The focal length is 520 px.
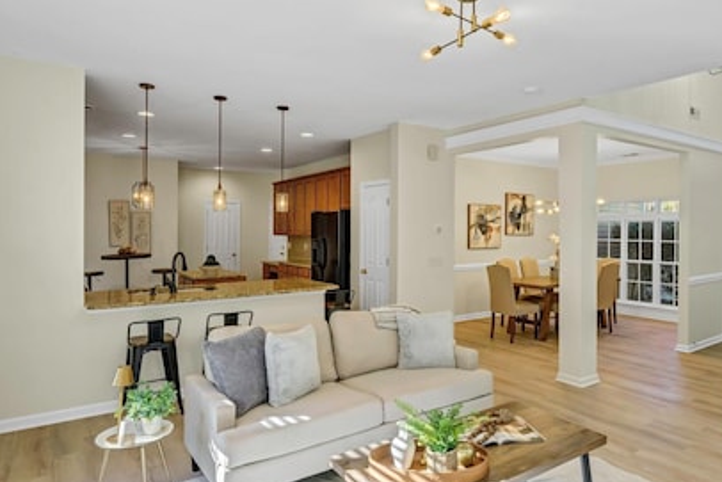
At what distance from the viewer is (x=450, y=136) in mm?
5968

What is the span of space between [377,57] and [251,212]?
6959 mm

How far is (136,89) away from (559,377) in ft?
15.1

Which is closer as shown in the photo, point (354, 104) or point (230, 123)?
point (354, 104)

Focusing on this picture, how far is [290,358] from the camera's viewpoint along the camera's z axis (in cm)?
301

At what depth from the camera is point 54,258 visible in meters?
4.04

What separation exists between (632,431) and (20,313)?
14.4ft

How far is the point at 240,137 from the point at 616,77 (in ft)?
15.2

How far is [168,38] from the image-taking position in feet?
11.4

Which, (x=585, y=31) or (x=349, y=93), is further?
(x=349, y=93)

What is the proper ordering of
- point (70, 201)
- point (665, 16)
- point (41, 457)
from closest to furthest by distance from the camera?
1. point (665, 16)
2. point (41, 457)
3. point (70, 201)

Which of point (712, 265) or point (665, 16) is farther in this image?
point (712, 265)

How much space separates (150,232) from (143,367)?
15.2ft

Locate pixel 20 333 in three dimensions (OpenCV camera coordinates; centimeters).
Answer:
(-236, 65, 396)

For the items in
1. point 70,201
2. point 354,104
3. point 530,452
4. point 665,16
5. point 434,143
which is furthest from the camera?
point 434,143

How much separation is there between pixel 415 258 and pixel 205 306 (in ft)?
7.51

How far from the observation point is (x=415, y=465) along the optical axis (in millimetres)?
2141

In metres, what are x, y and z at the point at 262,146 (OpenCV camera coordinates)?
(-1.33, -1.32, 7.47)

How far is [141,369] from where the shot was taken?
4.48 m

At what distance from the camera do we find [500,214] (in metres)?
8.40

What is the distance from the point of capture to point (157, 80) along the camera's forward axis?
445 centimetres

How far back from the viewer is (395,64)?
150 inches

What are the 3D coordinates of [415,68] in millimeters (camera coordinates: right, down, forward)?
(426, -1295, 3869)
